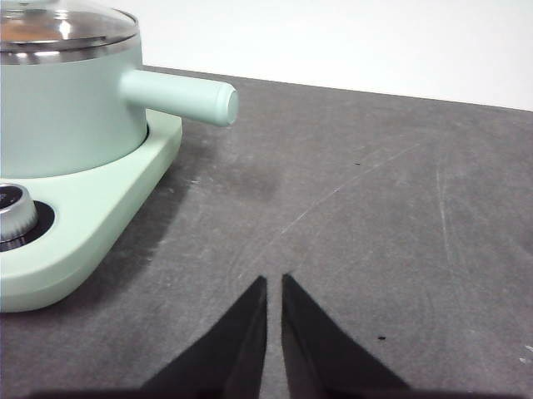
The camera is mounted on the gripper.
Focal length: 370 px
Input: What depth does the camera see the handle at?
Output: Approximately 272 millimetres.
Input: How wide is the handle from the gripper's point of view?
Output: It measures about 29 millimetres.
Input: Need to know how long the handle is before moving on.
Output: Probably 87 millimetres.
